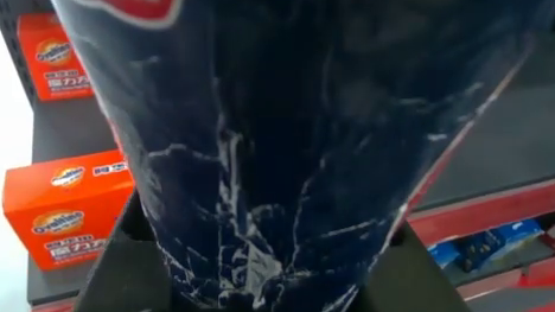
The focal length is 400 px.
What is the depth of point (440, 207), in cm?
44.8
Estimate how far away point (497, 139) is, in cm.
53.8
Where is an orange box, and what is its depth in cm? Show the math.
Position in the image: (58, 75)
Endpoints: (37, 15), (66, 97)
Span in the image = sqrt((66 - 37)^2 + (97 - 15)^2) = 87 px
Real span ≈ 9.6 cm
Distance = focal length * real span / span in the image = 400 * 9.6 / 87 = 44.1 cm
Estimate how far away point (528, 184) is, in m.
0.49
